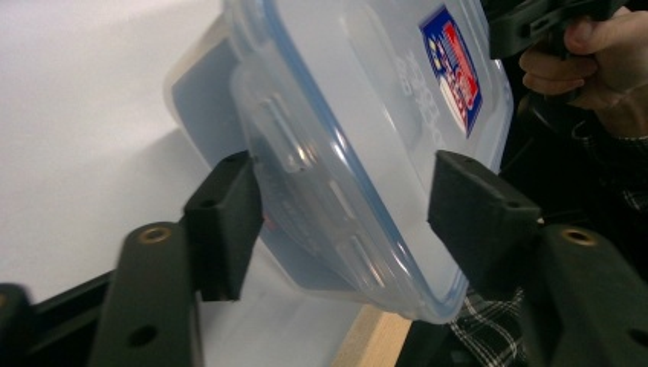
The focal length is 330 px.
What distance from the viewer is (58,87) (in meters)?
0.13

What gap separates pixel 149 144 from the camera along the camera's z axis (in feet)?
0.45

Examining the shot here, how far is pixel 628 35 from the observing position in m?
0.20

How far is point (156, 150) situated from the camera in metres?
0.14

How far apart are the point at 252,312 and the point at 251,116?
0.08 metres

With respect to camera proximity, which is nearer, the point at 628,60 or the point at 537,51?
the point at 628,60

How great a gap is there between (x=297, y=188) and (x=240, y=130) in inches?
1.02

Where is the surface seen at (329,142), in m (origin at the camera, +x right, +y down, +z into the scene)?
(0.001, -0.010, 0.084)

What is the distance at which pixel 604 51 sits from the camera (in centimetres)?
21.4

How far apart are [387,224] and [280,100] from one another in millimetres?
44

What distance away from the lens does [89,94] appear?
0.13m

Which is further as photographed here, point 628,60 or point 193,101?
point 628,60

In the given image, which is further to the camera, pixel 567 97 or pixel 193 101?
pixel 567 97

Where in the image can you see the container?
(367, 92)

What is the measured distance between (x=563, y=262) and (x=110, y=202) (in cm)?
13.8

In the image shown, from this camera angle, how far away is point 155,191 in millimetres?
131

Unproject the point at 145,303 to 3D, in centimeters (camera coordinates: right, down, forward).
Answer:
(-3.0, 2.0, 5.5)

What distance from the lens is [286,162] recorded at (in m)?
0.09
